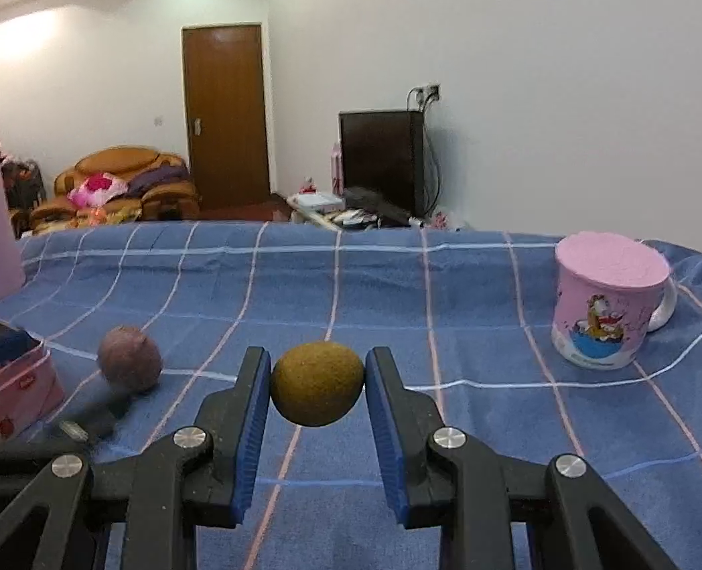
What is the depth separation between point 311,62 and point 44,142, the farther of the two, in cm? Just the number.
43
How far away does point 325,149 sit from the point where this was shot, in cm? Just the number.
289
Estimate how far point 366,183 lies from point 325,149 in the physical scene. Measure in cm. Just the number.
106
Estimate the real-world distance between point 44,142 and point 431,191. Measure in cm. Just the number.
399
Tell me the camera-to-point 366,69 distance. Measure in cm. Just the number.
206
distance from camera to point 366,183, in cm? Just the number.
198
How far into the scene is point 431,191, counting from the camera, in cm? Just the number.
171
